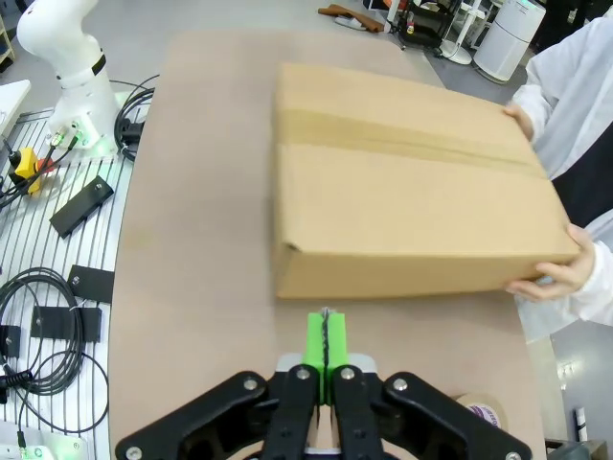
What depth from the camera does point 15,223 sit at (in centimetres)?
56.5

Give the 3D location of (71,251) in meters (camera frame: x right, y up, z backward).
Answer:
(-0.464, -0.026, -0.563)

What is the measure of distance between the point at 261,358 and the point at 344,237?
0.201 m

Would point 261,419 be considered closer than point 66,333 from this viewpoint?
Yes

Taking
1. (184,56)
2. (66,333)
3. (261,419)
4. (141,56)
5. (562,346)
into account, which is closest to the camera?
(261,419)

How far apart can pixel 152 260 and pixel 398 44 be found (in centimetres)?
289.6

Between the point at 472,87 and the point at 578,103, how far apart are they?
8.054ft

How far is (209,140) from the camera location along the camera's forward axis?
1.781 feet

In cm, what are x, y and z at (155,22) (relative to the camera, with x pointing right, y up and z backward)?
(-127.6, 182.7, -228.3)

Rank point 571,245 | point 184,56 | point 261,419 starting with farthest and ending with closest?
point 184,56, point 571,245, point 261,419

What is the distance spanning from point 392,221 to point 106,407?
520mm

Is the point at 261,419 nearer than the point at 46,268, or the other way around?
the point at 261,419

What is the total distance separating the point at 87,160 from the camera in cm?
66.1

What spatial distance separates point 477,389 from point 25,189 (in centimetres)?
92.8

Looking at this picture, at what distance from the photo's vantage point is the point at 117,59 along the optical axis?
6.458 ft

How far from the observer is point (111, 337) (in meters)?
0.373

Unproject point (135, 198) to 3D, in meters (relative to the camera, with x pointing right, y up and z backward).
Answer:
(-0.259, 0.060, -0.471)

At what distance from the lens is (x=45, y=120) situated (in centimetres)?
71.2

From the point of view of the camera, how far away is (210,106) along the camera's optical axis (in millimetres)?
582

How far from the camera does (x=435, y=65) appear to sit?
8.215 ft

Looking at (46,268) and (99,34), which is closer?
(46,268)

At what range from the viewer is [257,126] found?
57.0 centimetres

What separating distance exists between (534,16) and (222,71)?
9.465 feet
